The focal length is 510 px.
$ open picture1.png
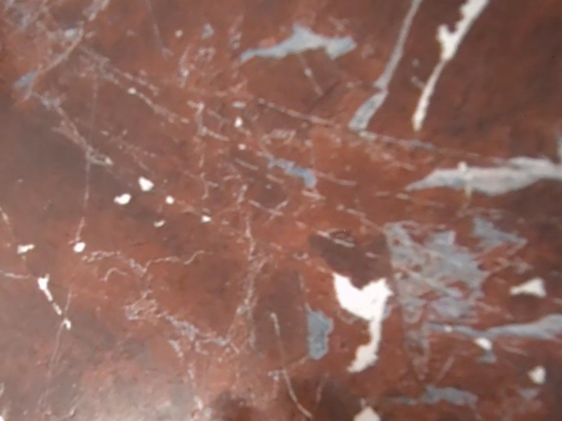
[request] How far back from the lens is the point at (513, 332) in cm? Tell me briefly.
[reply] Roughly 9.3 cm.
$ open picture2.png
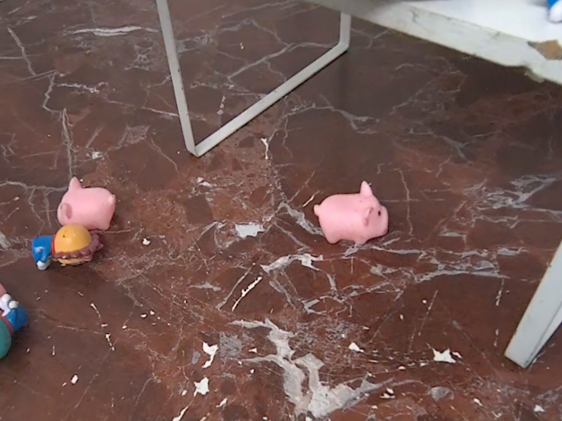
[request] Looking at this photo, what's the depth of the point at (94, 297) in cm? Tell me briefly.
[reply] 34.6 cm, roughly.
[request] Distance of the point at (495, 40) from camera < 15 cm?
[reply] No.
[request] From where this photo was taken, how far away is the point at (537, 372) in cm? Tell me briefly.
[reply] The point at (537, 372) sits about 29.7 cm away.
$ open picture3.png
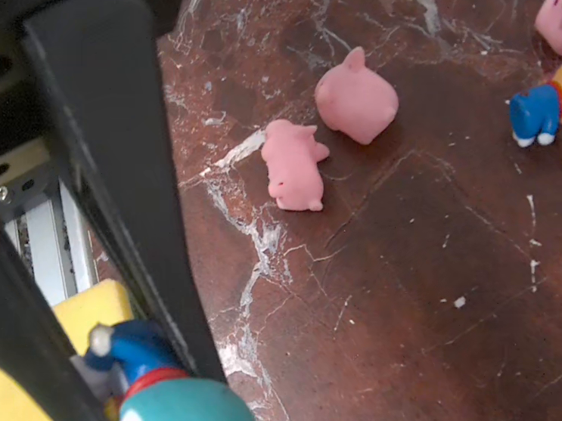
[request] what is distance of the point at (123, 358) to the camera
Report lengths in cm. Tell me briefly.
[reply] 9.2 cm.
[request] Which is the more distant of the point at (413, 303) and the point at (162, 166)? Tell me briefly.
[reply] The point at (413, 303), I'd say.
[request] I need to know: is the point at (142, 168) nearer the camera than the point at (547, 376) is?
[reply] Yes.
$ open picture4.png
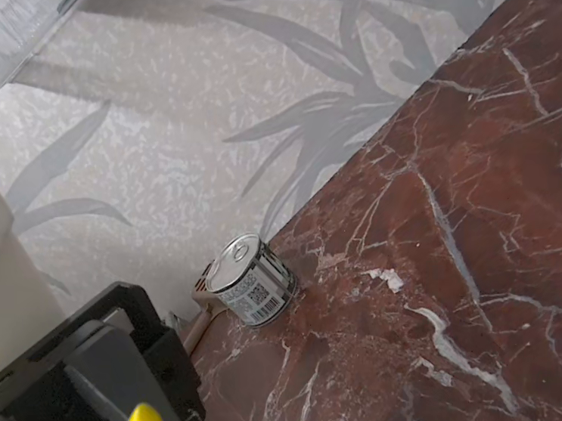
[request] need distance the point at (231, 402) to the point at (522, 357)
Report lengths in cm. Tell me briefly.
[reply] Roughly 26.5 cm in a straight line.
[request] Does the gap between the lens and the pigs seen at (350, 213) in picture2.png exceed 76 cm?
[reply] No.
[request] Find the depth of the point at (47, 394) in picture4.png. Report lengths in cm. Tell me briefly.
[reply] Somewhere near 14.0 cm.
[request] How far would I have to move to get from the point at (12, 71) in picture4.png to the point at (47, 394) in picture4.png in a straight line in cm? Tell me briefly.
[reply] Around 45.1 cm, point to point.
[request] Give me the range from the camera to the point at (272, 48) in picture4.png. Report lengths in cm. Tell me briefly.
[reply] Approximately 66.0 cm.
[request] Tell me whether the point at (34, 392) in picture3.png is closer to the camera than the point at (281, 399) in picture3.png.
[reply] Yes.
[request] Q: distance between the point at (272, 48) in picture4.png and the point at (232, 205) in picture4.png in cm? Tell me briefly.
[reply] Approximately 19.1 cm.
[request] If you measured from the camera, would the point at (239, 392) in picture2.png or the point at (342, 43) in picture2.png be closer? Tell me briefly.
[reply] The point at (239, 392) in picture2.png.
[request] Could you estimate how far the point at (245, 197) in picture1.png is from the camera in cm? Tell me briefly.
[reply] Depth: 10.5 cm.
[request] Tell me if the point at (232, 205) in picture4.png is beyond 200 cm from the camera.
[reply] No.
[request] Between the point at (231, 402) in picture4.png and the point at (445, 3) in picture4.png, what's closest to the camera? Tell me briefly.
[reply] The point at (231, 402) in picture4.png sits closer.
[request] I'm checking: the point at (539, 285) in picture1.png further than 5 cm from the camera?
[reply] Yes.
